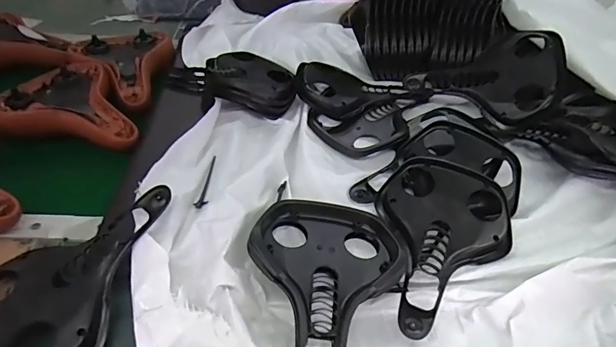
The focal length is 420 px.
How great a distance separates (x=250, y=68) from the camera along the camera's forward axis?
74.8 centimetres

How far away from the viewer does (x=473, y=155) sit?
23.83 inches

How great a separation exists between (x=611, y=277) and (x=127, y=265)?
57.1cm

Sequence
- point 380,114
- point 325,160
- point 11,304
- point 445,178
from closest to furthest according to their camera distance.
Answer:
point 11,304 → point 445,178 → point 325,160 → point 380,114

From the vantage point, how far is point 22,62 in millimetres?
799

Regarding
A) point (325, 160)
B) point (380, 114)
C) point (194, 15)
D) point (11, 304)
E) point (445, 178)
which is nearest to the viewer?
point (11, 304)

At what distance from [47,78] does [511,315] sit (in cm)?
83.3

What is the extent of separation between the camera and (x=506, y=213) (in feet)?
1.784

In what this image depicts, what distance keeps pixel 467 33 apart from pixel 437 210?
383 mm

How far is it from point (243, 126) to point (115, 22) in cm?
61.1

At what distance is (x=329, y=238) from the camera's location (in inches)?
20.49

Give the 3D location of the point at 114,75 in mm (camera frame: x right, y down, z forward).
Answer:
(-357, -180, 774)

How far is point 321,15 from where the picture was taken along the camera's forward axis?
1.023m

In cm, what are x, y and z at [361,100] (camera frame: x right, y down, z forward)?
(9.6, -12.9, 74.8)

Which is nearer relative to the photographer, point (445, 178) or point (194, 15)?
point (445, 178)

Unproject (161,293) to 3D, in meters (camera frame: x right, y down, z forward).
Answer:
(-0.160, 0.130, 0.455)

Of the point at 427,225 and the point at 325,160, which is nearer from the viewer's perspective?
the point at 427,225

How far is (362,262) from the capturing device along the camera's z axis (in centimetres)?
50.0

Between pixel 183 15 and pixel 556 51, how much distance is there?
837 mm

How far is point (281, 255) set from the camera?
481 mm

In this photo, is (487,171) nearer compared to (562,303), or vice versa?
(562,303)

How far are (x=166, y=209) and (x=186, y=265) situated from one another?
88 millimetres

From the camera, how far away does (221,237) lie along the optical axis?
478 mm
